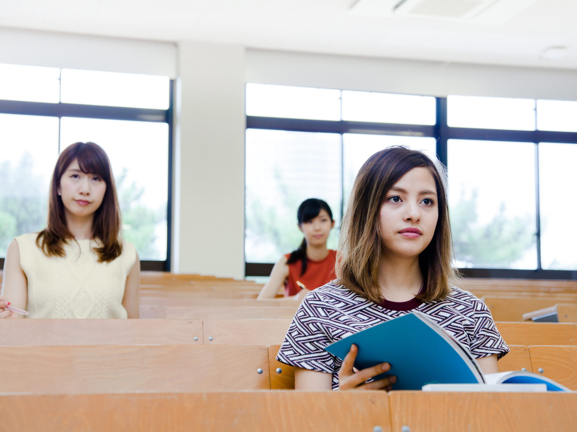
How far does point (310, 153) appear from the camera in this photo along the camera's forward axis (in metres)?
7.10

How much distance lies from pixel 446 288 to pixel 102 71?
19.6 feet

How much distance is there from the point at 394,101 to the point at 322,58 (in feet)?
3.61

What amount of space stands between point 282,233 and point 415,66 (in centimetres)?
268

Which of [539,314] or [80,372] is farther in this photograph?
[539,314]

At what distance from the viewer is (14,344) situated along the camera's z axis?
5.41 feet

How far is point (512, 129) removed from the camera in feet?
24.9

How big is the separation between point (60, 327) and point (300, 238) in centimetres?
548

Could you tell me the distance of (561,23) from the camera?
5.99 meters

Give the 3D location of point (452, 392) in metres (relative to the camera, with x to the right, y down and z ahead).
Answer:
(0.23, 0.24, 0.80)

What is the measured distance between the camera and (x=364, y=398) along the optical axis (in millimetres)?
803

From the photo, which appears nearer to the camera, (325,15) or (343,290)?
(343,290)

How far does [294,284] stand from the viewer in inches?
130

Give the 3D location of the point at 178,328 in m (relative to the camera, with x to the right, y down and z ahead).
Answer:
(-0.35, 0.36, 1.83)

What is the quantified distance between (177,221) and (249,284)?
2.49 m

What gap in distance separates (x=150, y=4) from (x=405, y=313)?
5.12 m

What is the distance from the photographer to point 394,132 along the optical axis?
24.1 feet

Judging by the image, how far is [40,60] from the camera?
6.27 meters

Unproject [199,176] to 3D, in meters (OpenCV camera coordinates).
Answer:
(-1.00, -0.44, 6.49)

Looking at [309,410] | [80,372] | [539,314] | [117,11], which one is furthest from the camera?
[117,11]

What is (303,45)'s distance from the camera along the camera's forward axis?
6656 millimetres

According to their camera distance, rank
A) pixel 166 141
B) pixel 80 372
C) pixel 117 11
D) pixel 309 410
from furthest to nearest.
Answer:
pixel 166 141 → pixel 117 11 → pixel 80 372 → pixel 309 410

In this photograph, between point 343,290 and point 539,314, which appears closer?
point 343,290
